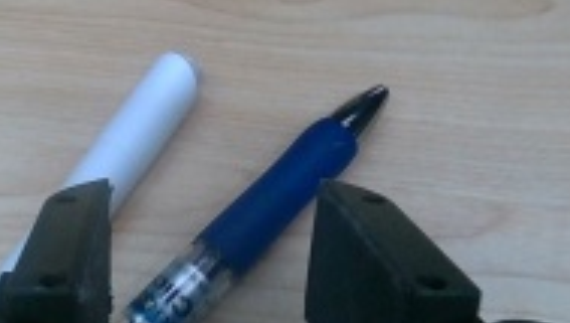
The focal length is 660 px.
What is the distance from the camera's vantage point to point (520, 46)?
0.556ft

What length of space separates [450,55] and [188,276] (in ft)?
0.276

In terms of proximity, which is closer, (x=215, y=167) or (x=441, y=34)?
(x=215, y=167)

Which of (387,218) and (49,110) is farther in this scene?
(49,110)

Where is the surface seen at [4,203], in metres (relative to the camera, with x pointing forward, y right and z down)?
(0.137, -0.062, 0.009)

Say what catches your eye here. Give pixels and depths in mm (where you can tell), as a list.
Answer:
- white marker (137,131): 138 mm
- blue-gripped clear ballpoint pen (233,246)

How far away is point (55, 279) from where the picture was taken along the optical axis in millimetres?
71

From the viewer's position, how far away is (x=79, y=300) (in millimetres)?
69

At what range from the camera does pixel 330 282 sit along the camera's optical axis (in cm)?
9.7

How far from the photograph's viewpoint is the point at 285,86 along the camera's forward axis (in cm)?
15.9

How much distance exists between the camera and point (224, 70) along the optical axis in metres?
0.160

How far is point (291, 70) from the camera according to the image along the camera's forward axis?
161 millimetres

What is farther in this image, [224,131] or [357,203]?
[224,131]

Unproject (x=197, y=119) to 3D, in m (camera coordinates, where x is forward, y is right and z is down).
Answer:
(0.152, -0.021, -0.010)

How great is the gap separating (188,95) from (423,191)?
2.14 inches

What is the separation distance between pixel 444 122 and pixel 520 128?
16 mm

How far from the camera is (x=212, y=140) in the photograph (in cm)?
15.0

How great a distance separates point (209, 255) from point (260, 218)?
0.043 ft
